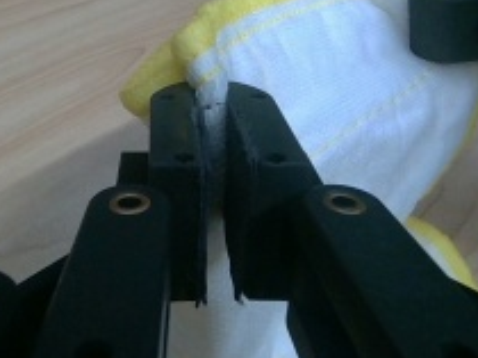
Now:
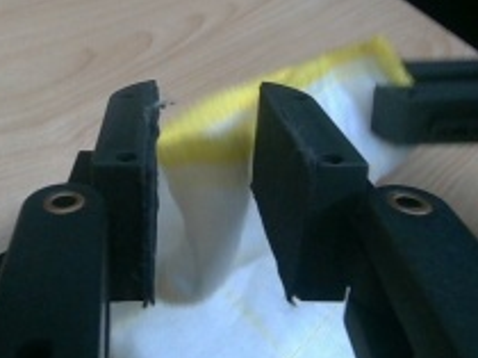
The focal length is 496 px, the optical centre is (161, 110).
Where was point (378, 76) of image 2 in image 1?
moved
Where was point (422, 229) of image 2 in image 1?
on the gripper
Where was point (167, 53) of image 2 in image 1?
hidden
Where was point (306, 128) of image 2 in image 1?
on the gripper
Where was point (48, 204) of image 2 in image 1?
on the gripper
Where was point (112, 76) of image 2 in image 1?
hidden
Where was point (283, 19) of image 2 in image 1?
hidden
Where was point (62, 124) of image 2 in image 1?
hidden
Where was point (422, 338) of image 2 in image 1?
on the gripper
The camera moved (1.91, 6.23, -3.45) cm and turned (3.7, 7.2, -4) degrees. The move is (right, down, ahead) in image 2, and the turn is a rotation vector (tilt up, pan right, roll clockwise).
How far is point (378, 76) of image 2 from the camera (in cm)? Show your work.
In image 1: it moved, so can't triangulate
Estimated depth ≈ 18.1 cm
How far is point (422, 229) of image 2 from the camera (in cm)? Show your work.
In image 1: it moves with the camera, so can't triangulate
Estimated depth ≈ 6.3 cm
